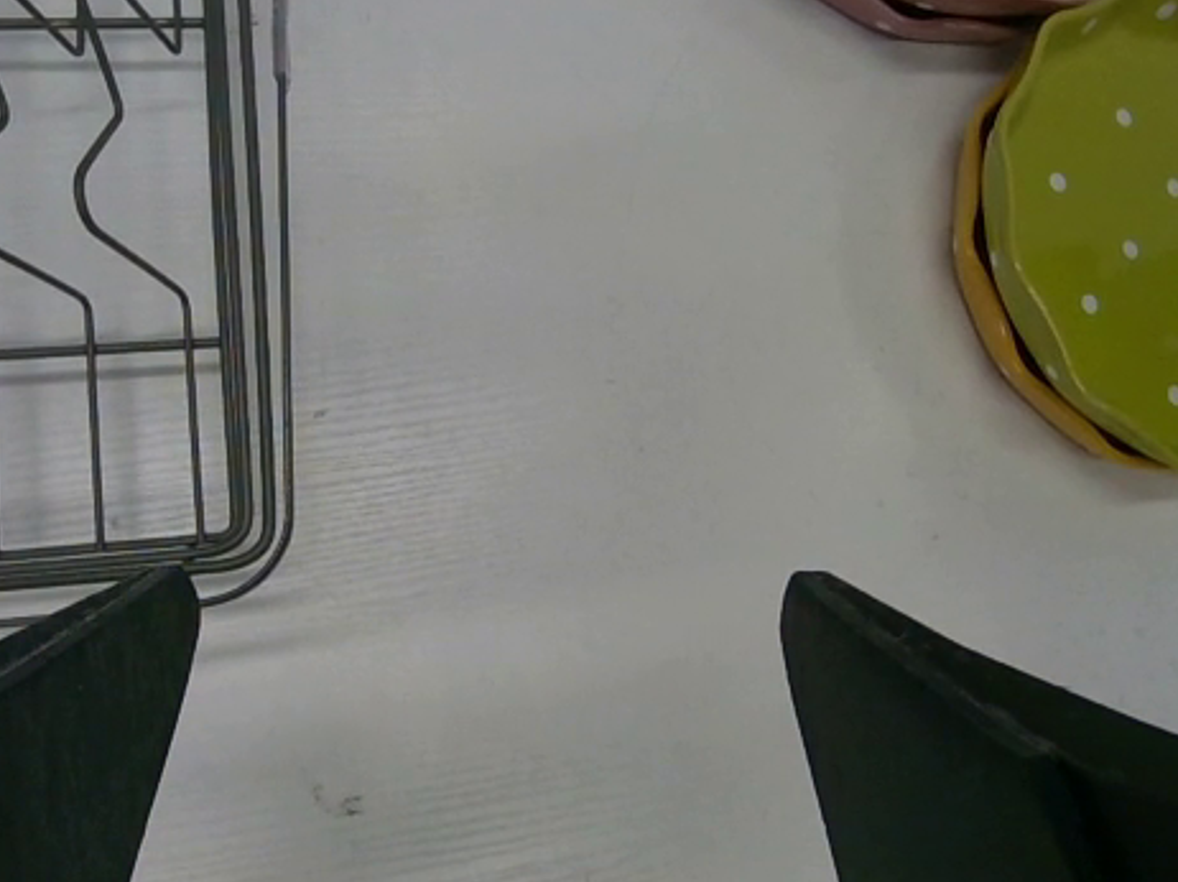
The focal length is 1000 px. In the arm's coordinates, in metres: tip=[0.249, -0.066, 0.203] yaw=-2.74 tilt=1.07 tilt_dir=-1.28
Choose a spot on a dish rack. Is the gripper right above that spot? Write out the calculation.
Dish rack: at (6, 256)
Where the gripper would land: (398, 623)
Error right in the picture ≈ -0.131 m
Error up in the picture ≈ 0.116 m
Picture right, in the arm's axes = (cos(yaw), sin(yaw)) = (cos(-2.74), sin(-2.74)) = (-0.920, -0.391)
Picture up, in the arm's axes = (-sin(yaw), cos(yaw)) = (0.391, -0.920)
Move = error right × picture right + error up × picture up = -0.131 × (-0.920, -0.391) + 0.116 × (0.391, -0.920) = (0.166, -0.055) m
New position = tip + move = (0.249, -0.066) + (0.166, -0.055) = (0.415, -0.121) m
Length of the move = √(0.166² + (-0.055)²) = 0.175 m
Lined up (within 0.02 m)? 0.175 ≥ 0.02, so no
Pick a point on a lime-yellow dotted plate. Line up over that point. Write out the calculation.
Lime-yellow dotted plate: at (1166, 133)
Where the gripper would land: (398, 623)
Error right in the picture ≈ 0.288 m
Error up in the picture ≈ 0.190 m
Picture right, in the arm's axes = (cos(yaw), sin(yaw)) = (cos(-2.74), sin(-2.74)) = (-0.920, -0.391)
Picture up, in the arm's axes = (-sin(yaw), cos(yaw)) = (0.391, -0.920)
Move = error right × picture right + error up × picture up = 0.288 × (-0.920, -0.391) + 0.190 × (0.391, -0.920) = (-0.191, -0.287) m
New position = tip + move = (0.249, -0.066) + (-0.191, -0.287) = (0.058, -0.353) m
Length of the move = √((-0.191)² + (-0.287)²) = 0.345 m
Lined up before the move (within 0.02 m)? 0.345 ≥ 0.02, so no
